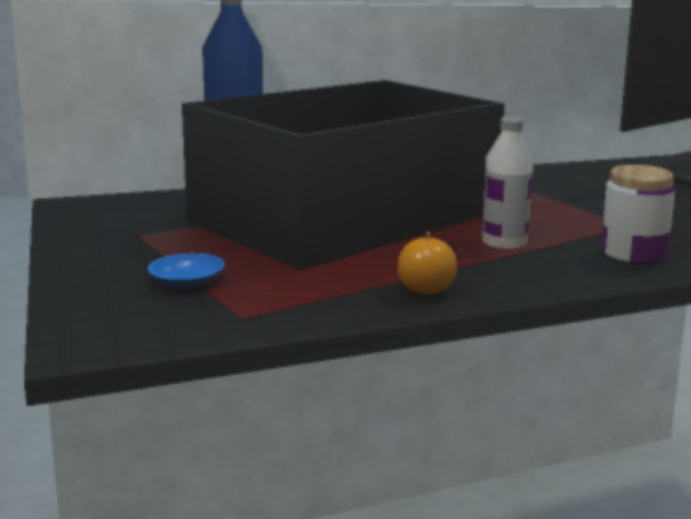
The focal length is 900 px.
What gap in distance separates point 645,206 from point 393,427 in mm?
985

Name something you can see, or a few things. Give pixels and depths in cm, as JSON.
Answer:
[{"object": "jar", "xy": [638, 214], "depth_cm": 111.9}, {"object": "bowl", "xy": [186, 269], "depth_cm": 111.9}, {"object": "bottle", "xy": [508, 188], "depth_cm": 117.6}]

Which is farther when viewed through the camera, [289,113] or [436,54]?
[436,54]

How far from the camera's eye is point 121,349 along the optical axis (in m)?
0.931

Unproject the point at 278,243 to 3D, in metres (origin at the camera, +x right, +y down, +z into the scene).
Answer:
(-0.082, -0.022, 1.150)

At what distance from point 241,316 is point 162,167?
2.281 feet

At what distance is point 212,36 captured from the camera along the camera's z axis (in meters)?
1.331

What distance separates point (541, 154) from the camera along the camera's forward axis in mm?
1842

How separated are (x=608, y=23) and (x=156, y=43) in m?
0.902

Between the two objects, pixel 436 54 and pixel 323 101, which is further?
pixel 436 54

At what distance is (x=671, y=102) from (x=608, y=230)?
45.6 cm

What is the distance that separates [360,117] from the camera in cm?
146.2

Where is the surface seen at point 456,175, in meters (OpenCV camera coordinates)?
(0.159, -0.122, 1.271)

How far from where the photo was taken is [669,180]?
111.5cm

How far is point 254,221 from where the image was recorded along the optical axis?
1.180 metres

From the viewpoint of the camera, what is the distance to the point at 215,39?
52.16 inches

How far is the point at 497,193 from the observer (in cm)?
118.5
